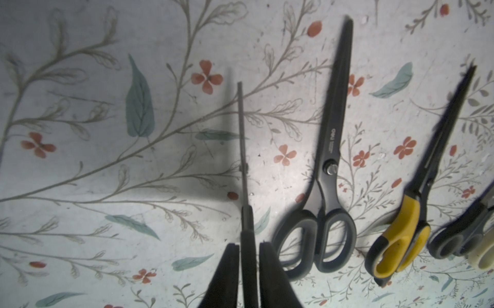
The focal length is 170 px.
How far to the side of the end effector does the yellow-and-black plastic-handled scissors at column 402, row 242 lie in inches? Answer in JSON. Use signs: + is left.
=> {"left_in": -5}
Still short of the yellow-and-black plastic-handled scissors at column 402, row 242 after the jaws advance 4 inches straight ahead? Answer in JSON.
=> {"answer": false}
